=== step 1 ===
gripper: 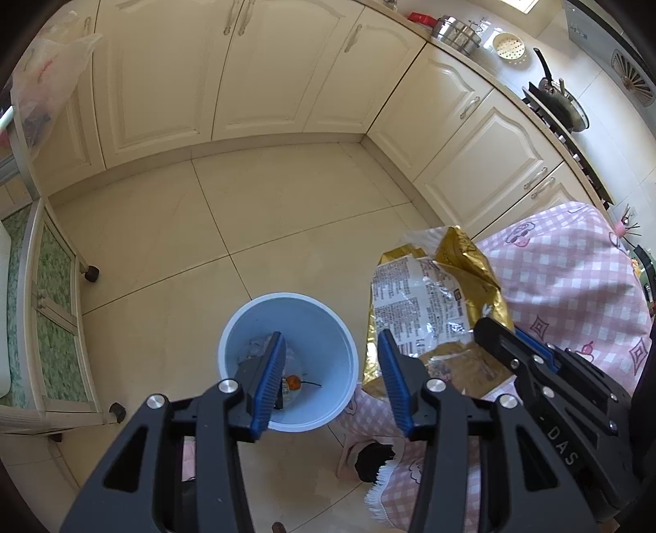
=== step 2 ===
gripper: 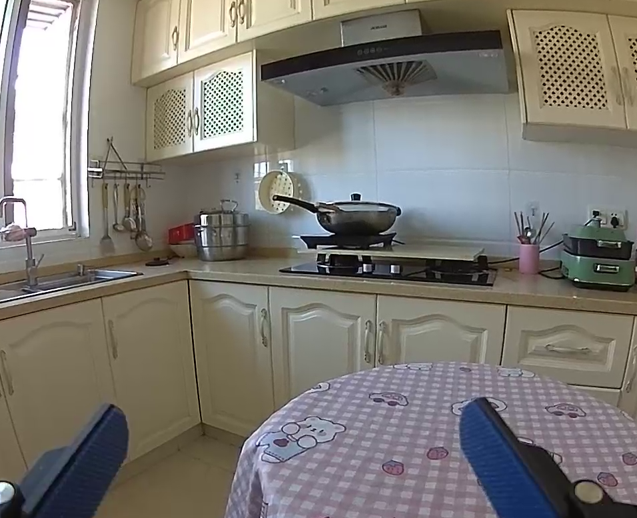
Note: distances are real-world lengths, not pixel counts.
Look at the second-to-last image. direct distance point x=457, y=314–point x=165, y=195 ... 36.1 in
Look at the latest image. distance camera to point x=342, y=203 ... 58.9 in
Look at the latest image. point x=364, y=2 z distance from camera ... 51.9 in
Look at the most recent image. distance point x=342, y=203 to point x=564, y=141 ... 37.6 in
